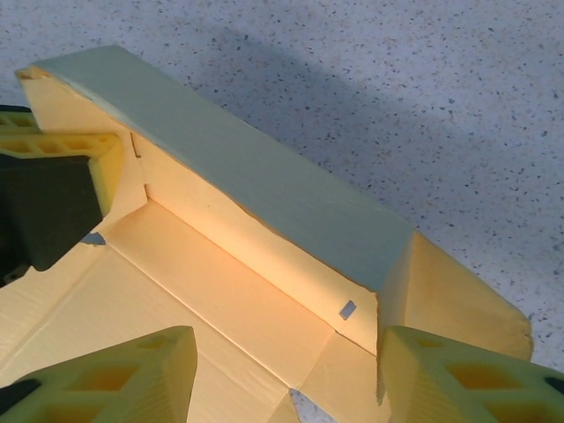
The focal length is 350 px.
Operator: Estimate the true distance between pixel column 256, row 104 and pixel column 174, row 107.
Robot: 153 mm.
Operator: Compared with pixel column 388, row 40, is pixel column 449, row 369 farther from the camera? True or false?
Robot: False.
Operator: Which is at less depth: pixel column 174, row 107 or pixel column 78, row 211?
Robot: Pixel column 174, row 107.
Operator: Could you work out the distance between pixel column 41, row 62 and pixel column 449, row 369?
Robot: 163 mm.
